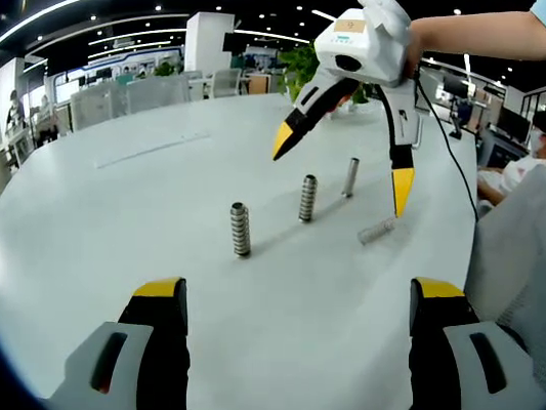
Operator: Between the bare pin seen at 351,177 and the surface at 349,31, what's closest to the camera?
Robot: surface at 349,31
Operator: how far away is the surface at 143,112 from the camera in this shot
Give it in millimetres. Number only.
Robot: 816
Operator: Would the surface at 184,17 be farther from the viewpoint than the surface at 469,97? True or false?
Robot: True.
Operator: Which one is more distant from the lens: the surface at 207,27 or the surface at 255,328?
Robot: surface at 207,27
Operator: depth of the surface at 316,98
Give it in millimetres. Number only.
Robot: 208
